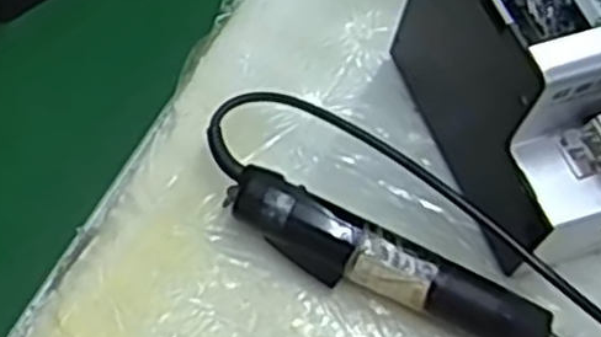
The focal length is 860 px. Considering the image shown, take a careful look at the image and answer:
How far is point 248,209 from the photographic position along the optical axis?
1.750 feet

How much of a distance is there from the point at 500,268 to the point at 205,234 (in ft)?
0.614

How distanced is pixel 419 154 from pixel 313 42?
0.375 ft

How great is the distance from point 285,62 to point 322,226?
14.5 cm

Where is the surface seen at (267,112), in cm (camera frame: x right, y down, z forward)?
(-2.3, -3.9, 60.0)

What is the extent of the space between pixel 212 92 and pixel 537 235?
0.232m

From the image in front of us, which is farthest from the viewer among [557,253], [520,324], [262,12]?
[262,12]

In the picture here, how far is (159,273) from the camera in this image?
536mm

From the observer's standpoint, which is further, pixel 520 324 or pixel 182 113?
pixel 182 113

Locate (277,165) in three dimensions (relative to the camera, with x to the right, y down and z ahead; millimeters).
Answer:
(-16, -2, 586)

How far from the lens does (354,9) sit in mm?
661

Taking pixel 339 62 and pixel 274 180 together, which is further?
pixel 339 62

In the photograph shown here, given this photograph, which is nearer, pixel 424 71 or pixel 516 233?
pixel 516 233

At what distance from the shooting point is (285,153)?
23.25 inches

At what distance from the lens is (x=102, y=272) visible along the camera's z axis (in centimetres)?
53.1

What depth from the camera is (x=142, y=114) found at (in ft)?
2.436

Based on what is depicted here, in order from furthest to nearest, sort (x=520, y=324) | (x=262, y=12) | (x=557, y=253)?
(x=262, y=12)
(x=557, y=253)
(x=520, y=324)

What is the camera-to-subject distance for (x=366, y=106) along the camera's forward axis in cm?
61.4

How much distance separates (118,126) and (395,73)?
0.840ft

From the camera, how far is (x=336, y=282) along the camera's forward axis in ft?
1.766

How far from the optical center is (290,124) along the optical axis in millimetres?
596

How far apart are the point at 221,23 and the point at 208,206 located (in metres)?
0.151

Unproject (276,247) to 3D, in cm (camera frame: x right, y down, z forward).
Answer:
(-1.5, 5.0, 54.3)
